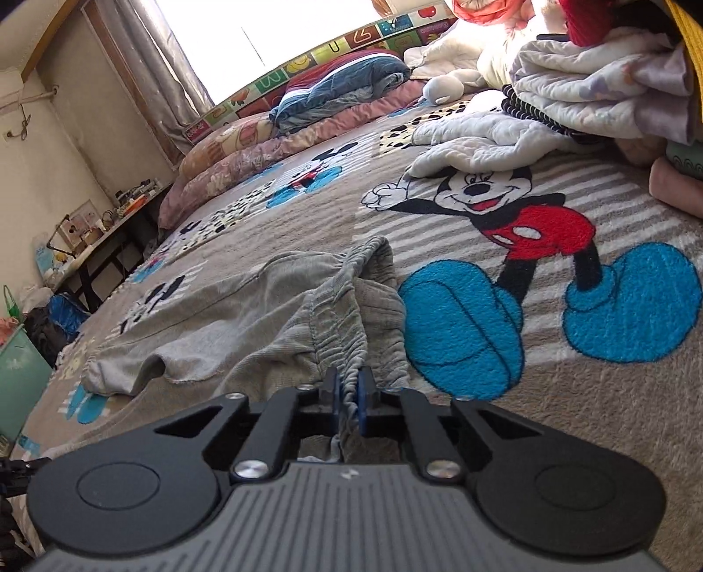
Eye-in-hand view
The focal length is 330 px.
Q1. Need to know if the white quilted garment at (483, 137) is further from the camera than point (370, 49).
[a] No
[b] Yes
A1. a

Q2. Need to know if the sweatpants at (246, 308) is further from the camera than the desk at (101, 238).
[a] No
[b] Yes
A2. a

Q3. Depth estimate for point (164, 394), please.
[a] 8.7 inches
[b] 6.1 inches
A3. a

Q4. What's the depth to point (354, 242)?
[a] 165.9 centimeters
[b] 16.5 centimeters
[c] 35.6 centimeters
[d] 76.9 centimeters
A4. c

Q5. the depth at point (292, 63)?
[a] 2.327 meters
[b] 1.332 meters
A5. b

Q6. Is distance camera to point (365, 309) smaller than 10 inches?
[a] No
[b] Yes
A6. b

